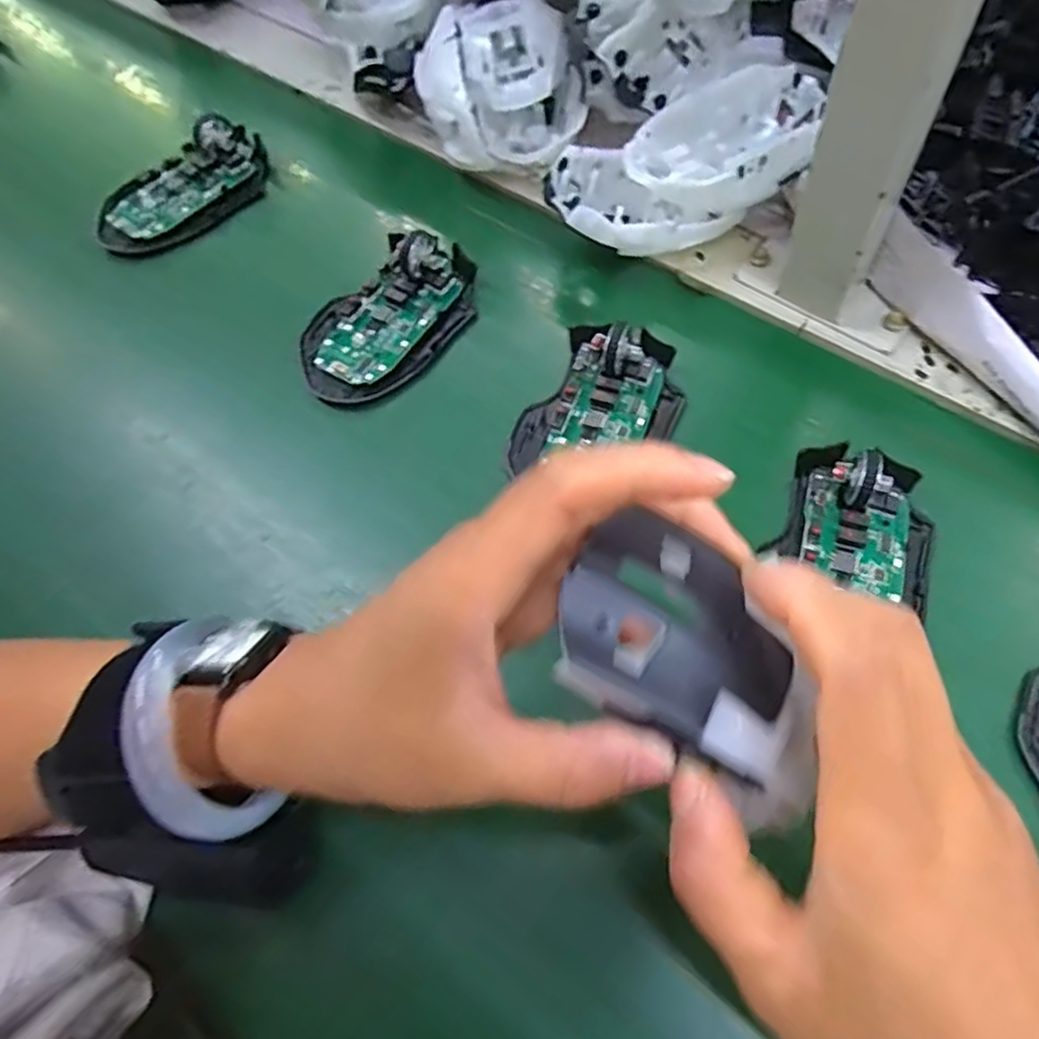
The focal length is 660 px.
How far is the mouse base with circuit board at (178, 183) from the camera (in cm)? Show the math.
Endpoints: (116, 256), (258, 134)
Physical size ≈ 11.4 cm
Apparent size = sqrt((258 - 116)^2 + (256 - 134)^2) = 187 px
Depth = focal length * physical size / apparent size = 660 * 11.4 / 187 = 40.2 cm
